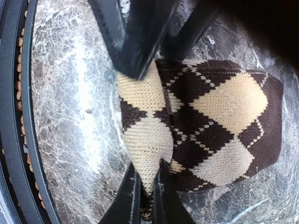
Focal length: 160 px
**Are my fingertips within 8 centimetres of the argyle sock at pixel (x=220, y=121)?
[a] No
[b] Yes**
b

